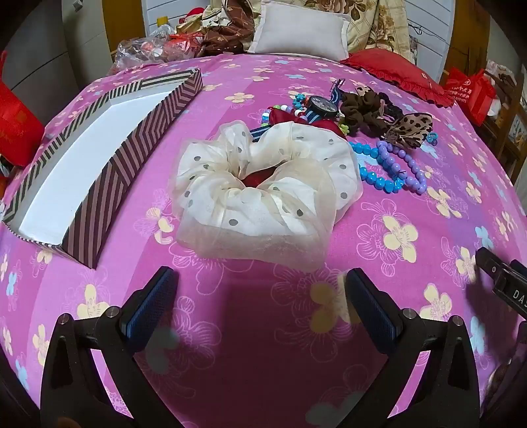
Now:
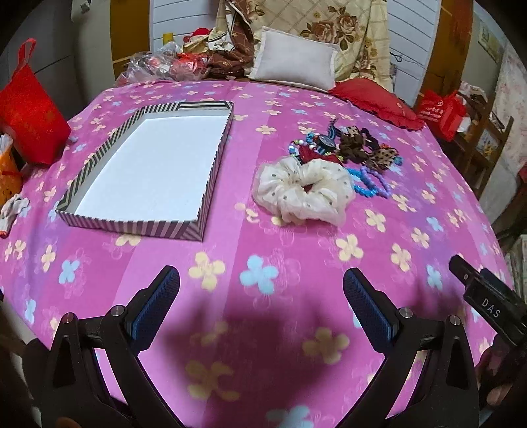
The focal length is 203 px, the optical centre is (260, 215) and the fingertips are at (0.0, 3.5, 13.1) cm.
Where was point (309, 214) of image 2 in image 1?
[231, 242]
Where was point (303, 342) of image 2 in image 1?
out of view
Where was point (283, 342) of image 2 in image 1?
out of view
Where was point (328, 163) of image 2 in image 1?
[309, 129]
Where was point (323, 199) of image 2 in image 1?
[279, 203]
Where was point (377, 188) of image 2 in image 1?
[404, 177]
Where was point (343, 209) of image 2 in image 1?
[333, 221]
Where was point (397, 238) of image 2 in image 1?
[436, 273]
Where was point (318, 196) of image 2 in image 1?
[267, 197]
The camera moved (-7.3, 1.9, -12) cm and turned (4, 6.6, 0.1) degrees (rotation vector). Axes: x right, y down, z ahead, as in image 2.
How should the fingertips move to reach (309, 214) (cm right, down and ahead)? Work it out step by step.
Match in image 1: (231, 242)
Lens distortion: small
Corrected for the turn = (231, 242) rotated by (-4, -6.6, -0.1) degrees = (206, 257)
Parallax in x = 206 − 309 = -103 px
Pixels from centre = 206 − 260 = -54 px
Depth = (focal length × move right − pixels from centre × move ahead) ÷ parallax = (203 × (-7.3) − (-54) × (-12)) ÷ (-103) = (-1481.9 − 648) ÷ (-103) = -2129.9 ÷ (-103) = 20.7 cm
Right of the camera = (x − centre x) × depth ÷ focal length = (309 − 260) × 20.7 ÷ 203 = 5.0 cm
Down from the camera = (y − centre y) × depth ÷ focal length = (214 − 215) × 20.7 ÷ 203 = -0.1 cm
Offset = (right, down, depth) − fingertips = (5.0, -0.1, 20.7) − (0.0, 3.5, 13.1) = (5.0, -3.6, 7.6) cm
If I closed now, would that point be between the fingertips? no
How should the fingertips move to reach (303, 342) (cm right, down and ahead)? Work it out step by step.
Match in image 1: out of view, so can't triangulate
Depth by eye ≈ 15.6 cm
Right of the camera ≈ 3.9 cm
Down from the camera ≈ 11.6 cm
Offset = (right, down, depth) − fingertips = (3.9, 11.6, 15.6) − (0.0, 3.5, 13.1) = (3.9, 8.1, 2.5) cm
If I closed now, would that point be between the fingertips? no
